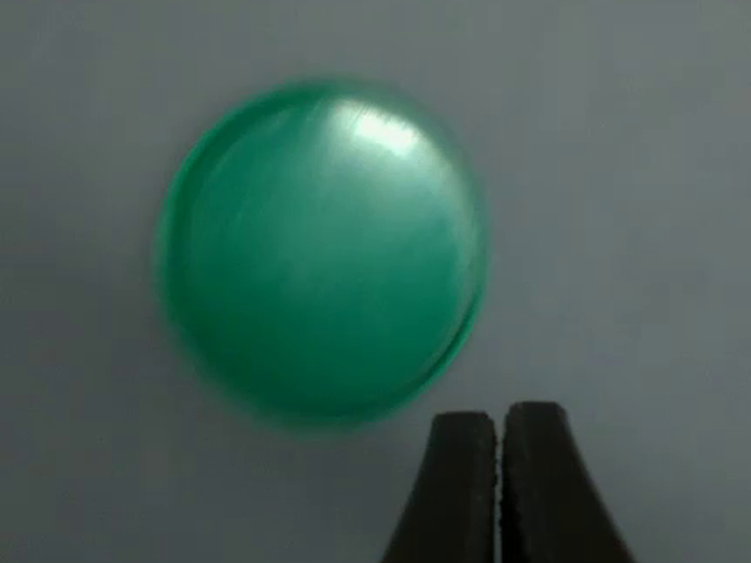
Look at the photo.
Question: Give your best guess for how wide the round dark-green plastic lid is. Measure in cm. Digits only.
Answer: 9.0

